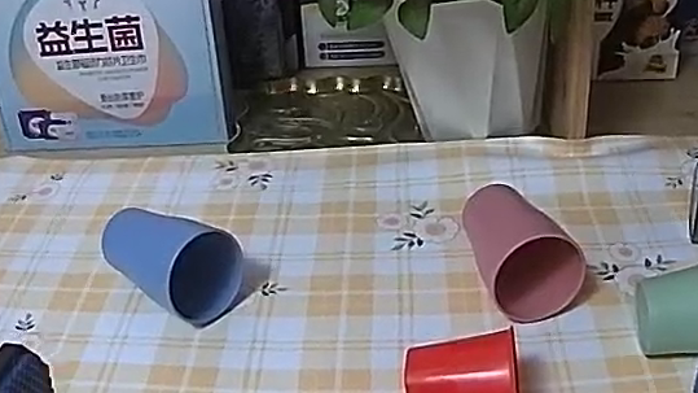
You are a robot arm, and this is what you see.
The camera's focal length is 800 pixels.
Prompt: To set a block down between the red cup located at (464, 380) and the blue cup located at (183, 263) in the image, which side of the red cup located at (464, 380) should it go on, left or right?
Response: left

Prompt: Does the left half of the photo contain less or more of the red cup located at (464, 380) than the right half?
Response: less

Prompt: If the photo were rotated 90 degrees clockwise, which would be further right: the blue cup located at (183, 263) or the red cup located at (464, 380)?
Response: the blue cup

